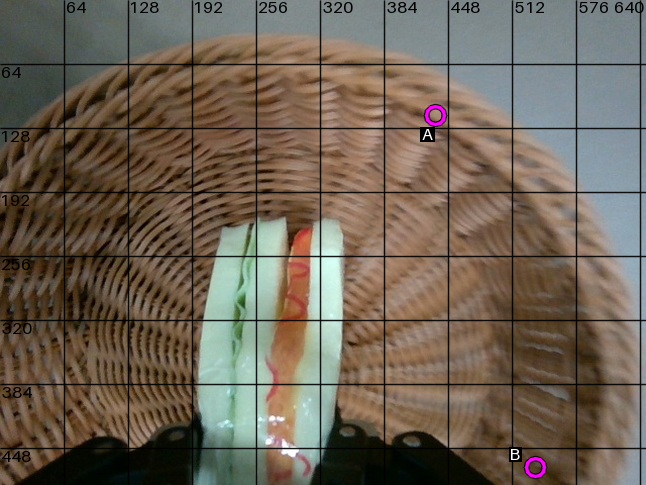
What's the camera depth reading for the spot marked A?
14.0 cm
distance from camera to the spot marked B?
17.9 cm
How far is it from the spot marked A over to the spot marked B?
16.3 cm
